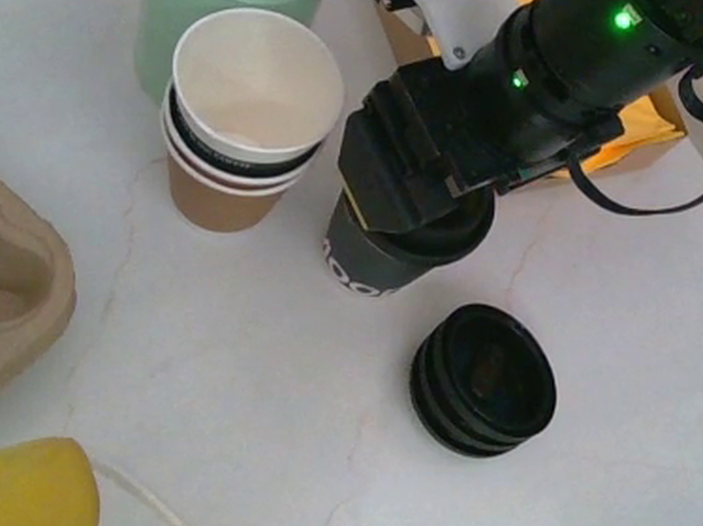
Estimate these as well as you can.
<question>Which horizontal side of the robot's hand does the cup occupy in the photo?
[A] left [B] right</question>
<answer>A</answer>
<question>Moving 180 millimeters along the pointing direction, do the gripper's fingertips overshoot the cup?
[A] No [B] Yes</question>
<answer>A</answer>
